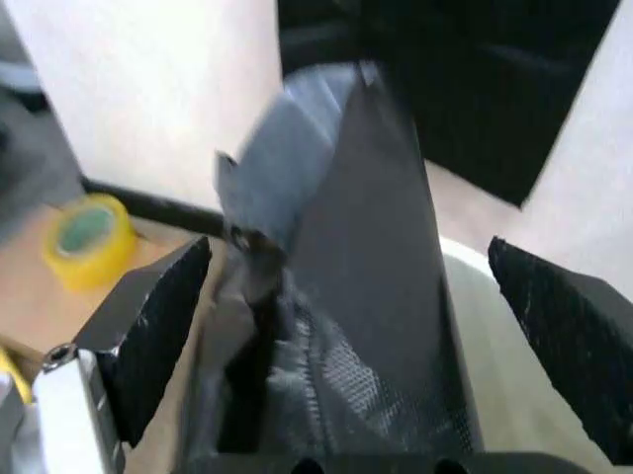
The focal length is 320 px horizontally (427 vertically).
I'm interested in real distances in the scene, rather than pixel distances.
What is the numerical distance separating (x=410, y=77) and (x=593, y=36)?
149 mm

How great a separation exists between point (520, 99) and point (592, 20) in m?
0.06

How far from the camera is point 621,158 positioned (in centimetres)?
35.0

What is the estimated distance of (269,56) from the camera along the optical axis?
40.8 cm

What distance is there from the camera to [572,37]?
26.8 centimetres

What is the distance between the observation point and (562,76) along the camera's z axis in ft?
0.93

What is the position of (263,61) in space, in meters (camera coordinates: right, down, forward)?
(-0.064, -0.173, 0.414)

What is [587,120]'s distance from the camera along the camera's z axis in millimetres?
340

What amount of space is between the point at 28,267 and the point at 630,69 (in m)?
0.80

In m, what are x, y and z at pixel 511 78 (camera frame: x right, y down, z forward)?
(0.187, -0.114, 0.299)

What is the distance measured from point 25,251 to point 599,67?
2.620ft

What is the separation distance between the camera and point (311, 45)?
1.106 feet

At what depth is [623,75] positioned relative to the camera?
311mm

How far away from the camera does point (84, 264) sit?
0.47 meters

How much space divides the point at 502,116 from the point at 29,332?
62.8 cm

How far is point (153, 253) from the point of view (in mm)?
545

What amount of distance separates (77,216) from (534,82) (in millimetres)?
645

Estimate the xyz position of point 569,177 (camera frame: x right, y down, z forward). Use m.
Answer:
(0.304, -0.055, 0.376)
